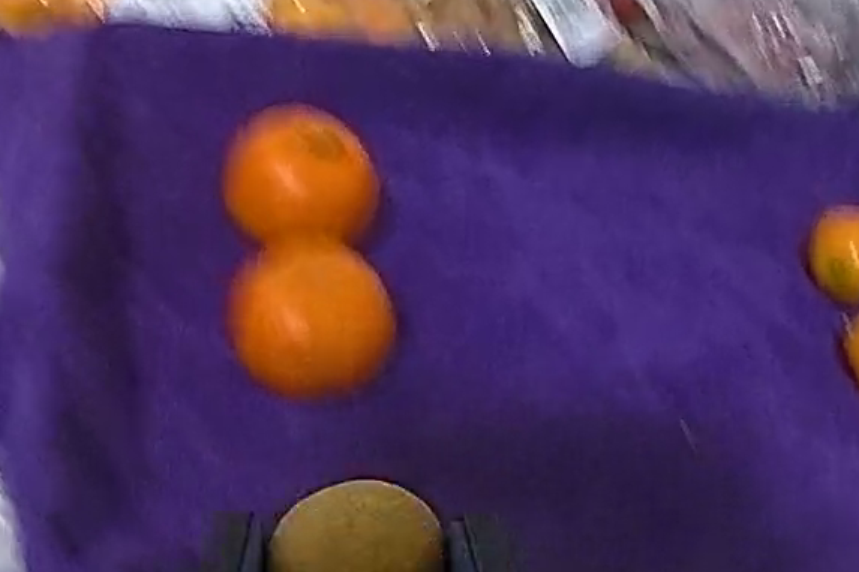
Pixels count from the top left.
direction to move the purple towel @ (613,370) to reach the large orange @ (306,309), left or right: left
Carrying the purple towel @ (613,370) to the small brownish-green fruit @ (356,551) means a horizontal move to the left in the frame.
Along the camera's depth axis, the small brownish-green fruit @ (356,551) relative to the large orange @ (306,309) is closer.
